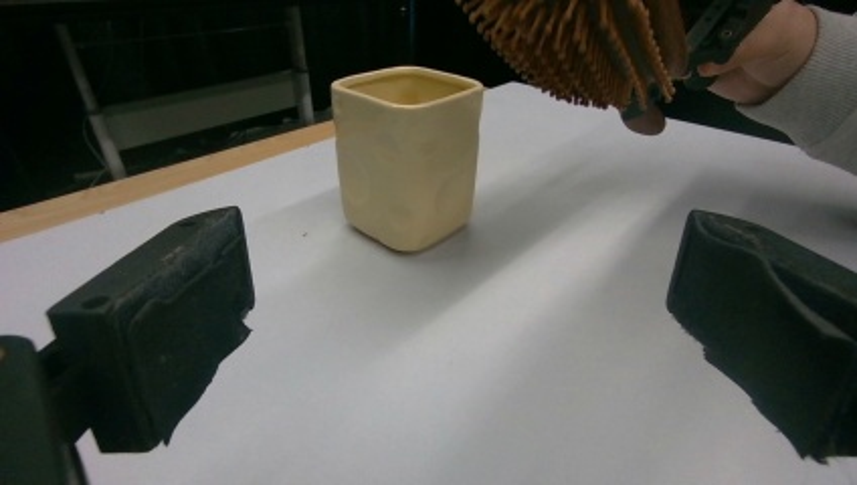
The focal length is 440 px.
Query: How many m is the wooden hairbrush from the camera along each axis? The axes are x right, y down, z forward; give signed x, y, z.
Result: (0.078, -0.086, 0.196)
Query: pos of the cup relative to cam, x right, y down, z forward, in m
Result: (-0.013, -0.077, 0.252)
